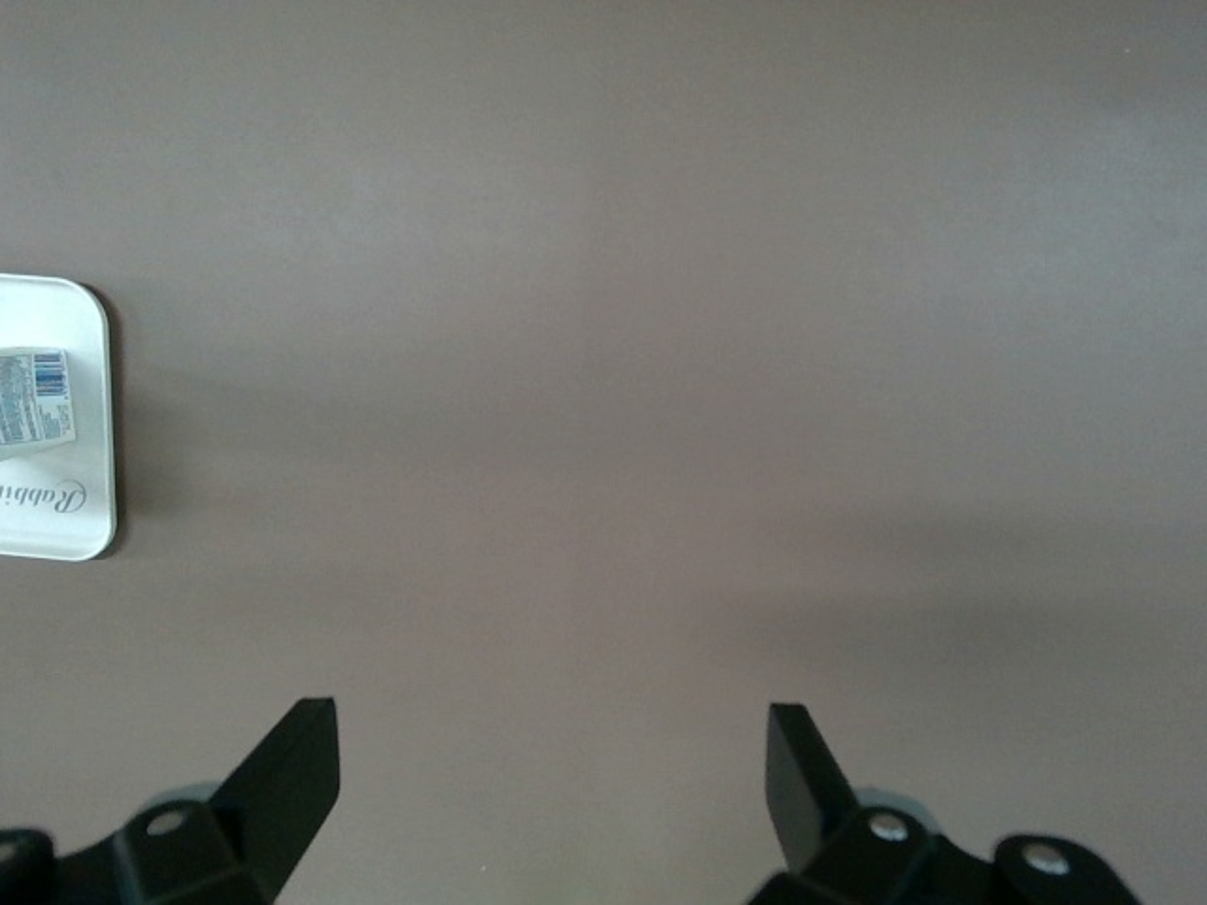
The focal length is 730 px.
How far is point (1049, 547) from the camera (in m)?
0.546
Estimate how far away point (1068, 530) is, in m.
0.543
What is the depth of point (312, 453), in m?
0.565
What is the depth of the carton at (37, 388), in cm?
54.8
